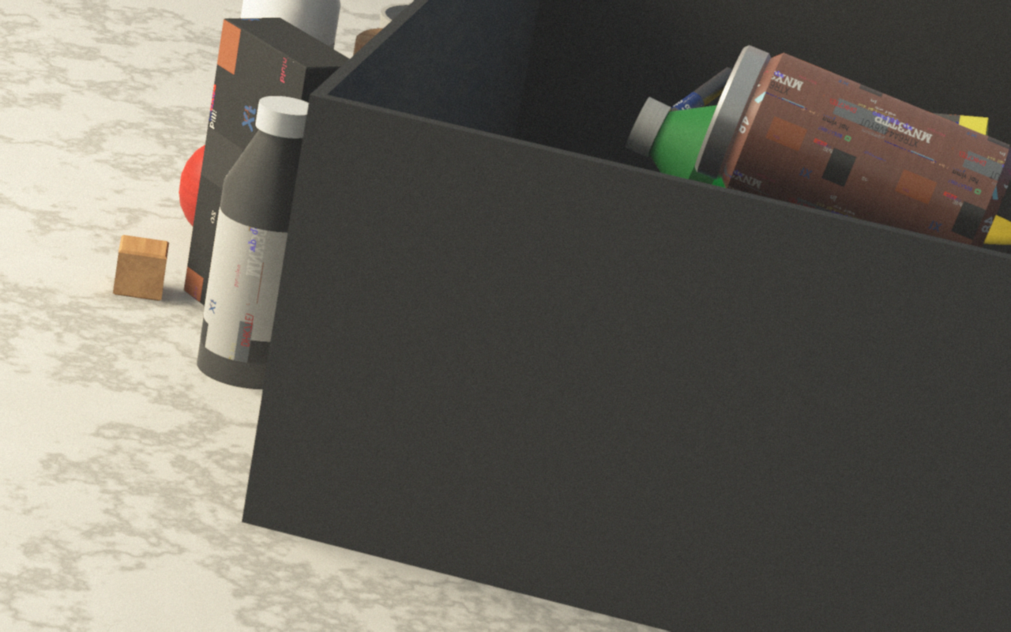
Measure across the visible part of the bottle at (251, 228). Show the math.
Physical span ≈ 15.8 cm
Edge pixels: (227, 383), (273, 96)
Span in the image = sqrt((273 - 227)^2 + (383 - 96)^2) = 291 px
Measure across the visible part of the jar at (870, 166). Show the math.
Physical span ≈ 15.1 cm
Edge pixels: (717, 105), (994, 216)
Span in the image = sqrt((994 - 717)^2 + (216 - 105)^2) = 298 px
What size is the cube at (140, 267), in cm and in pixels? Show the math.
Physical span ≈ 3.4 cm
Edge pixels: (136, 297), (145, 238)
Span in the image = sqrt((145 - 136)^2 + (297 - 238)^2) = 60 px
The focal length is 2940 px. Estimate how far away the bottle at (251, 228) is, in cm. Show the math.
Distance from the camera = focal length * physical span / span in the image = 2940 * 15.8 / 291 = 159.6 cm
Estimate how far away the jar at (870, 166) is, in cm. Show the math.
Distance from the camera = focal length * physical span / span in the image = 2940 * 15.1 / 298 = 149.0 cm
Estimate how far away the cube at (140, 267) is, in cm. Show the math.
Distance from the camera = focal length * physical span / span in the image = 2940 * 3.4 / 60 = 166.6 cm
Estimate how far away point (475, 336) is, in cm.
138.0
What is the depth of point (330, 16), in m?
1.81
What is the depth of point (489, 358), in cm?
138.2
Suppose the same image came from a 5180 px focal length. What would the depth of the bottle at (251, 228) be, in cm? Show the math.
Distance from the camera = focal length * physical span / span in the image = 5180 * 15.8 / 291 = 281.3 cm
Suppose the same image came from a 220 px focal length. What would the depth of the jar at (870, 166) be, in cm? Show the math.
Distance from the camera = focal length * physical span / span in the image = 220 * 15.1 / 298 = 11.1 cm
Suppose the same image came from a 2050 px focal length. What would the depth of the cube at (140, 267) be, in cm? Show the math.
Distance from the camera = focal length * physical span / span in the image = 2050 * 3.4 / 60 = 116.2 cm
